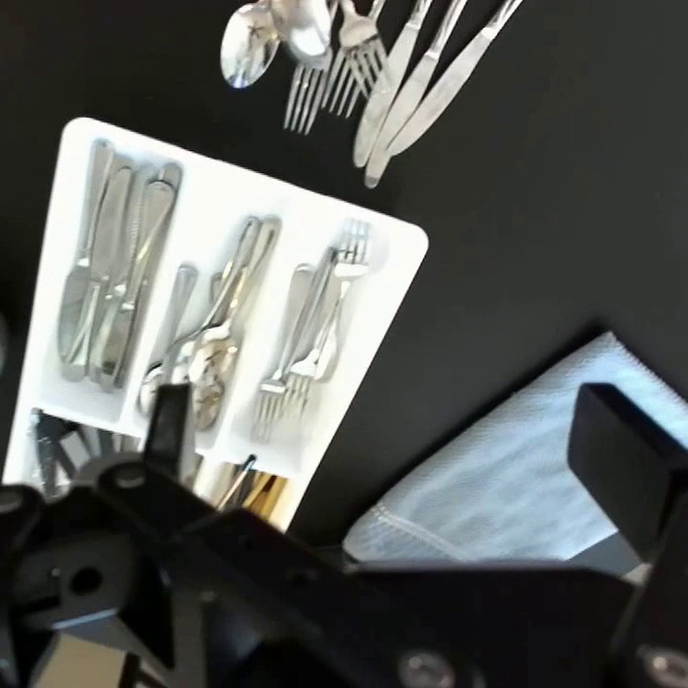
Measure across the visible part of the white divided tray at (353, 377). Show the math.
Actual size ≈ 29.1 cm
Opposite edges: (33, 294), (353, 397)
Size in the image = √((353 - 33)² + (397 - 294)²) = 336 px
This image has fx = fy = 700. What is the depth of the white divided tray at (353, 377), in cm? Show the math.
Distance from the camera = focal length × actual size / size in the image = 700 × 29.1 / 336 = 60.6 cm
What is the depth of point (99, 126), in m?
0.509
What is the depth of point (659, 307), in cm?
60.7
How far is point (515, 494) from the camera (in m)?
0.701
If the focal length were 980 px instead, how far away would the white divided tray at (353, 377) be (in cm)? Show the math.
Distance from the camera = focal length × actual size / size in the image = 980 × 29.1 / 336 = 84.9 cm
